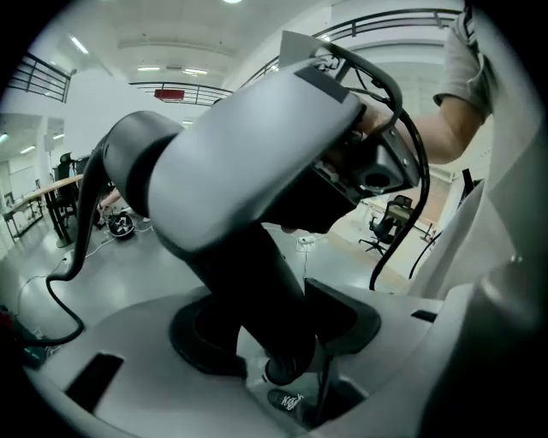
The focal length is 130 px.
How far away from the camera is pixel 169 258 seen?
985mm

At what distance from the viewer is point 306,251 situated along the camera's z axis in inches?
57.38

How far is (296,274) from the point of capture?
1133 mm

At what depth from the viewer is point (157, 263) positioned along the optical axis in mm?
894

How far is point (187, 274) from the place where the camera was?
2.966ft
